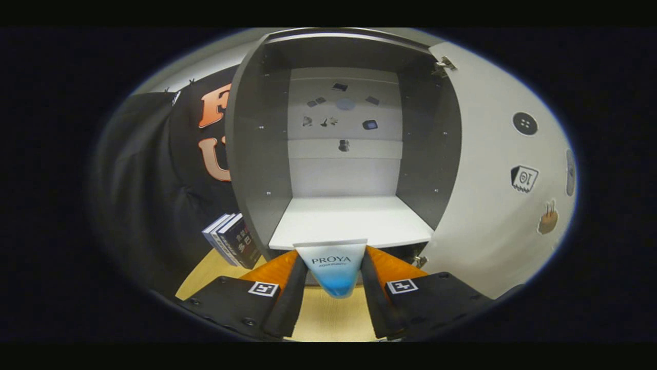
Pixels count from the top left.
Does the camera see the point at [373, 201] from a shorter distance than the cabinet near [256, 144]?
no
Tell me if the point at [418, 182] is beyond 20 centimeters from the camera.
yes
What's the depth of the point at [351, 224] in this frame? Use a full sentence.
The estimated depth of the point at [351, 224] from the camera is 36.5 centimeters.
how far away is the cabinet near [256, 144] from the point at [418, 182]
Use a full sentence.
From the point at [418, 182] to the cabinet near [256, 144] it is 38.2 centimeters.
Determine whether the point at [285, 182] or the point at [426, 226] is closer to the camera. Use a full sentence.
Between the point at [285, 182] and the point at [426, 226], the one that comes first in depth is the point at [426, 226].
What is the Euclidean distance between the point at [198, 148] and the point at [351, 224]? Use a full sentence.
The real-world distance between the point at [198, 148] and the point at [351, 224] is approximately 98.8 centimeters.
